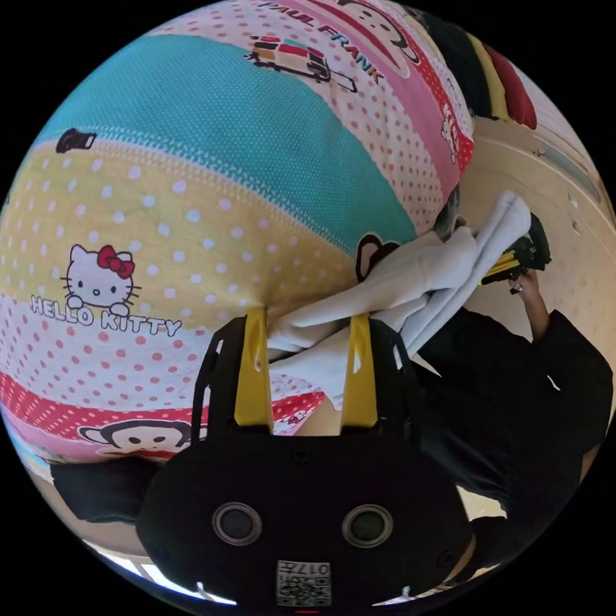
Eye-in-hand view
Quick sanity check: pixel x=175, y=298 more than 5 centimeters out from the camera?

Yes.

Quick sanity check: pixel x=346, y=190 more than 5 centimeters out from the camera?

Yes.

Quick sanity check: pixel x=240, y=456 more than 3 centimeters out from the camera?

Yes.

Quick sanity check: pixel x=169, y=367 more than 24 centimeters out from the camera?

No.

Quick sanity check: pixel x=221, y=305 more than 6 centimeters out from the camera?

Yes.

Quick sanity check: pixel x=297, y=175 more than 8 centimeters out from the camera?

Yes.

